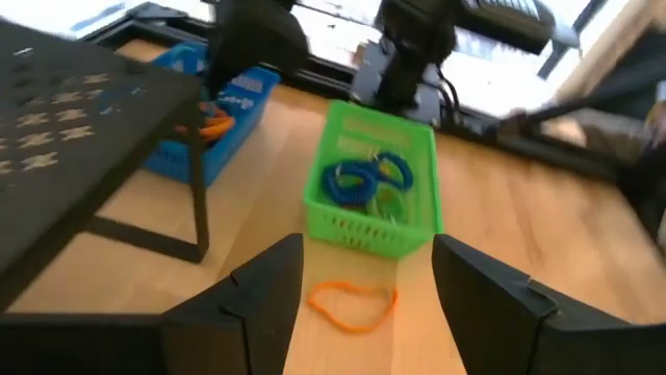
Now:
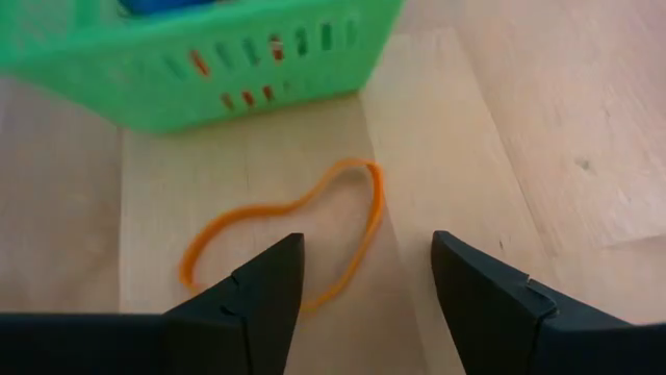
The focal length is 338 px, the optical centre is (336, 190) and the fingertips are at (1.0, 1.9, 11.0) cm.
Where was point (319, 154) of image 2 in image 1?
[373, 275]
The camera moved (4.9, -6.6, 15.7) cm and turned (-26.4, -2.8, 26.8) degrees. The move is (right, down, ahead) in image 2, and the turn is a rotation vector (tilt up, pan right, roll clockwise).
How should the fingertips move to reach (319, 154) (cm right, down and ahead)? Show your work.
Same point in image 1: (373, 275)
Lens distortion: small
With the camera's turn undone = (373, 275) rotated by (26.4, 2.8, -26.8) degrees = (388, 92)
Parallax in x = 388 - 319 = 69 px
Pixels from centre = 388 - 336 = 52 px
Depth = (focal length × move right - pixels from centre × move ahead) / parallax = (338 × 4.9 - 52 × 15.7) / 69 = (1656.2 - 816.4) / 69 = 839.8 / 69 = 12.2 cm
Right of the camera = (x - centre x) × depth / focal length = (319 - 336) × 12.2 / 338 = -0.6 cm
Down from the camera = (y - centre y) × depth / focal length = (154 - 190) × 12.2 / 338 = -1.3 cm
From the fingertips = (right, down, depth) - fingertips = (-0.6, -1.3, 12.2) - (1.0, 1.9, 11.0) = (-1.6, -3.2, 1.2) cm
Would the fingertips close on that exact spot? no
